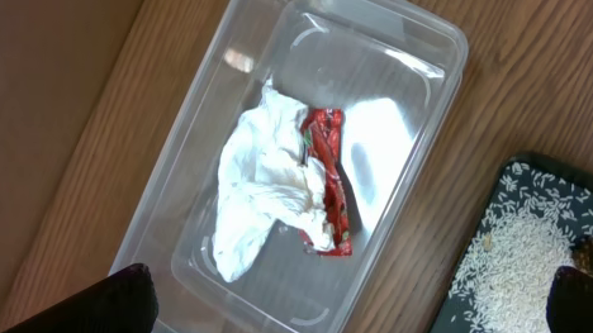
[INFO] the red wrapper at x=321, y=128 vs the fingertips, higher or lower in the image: higher
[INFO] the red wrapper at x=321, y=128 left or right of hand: left
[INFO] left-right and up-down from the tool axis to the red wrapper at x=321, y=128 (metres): left: 0.029, down: 0.082
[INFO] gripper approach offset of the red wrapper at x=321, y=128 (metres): 0.285
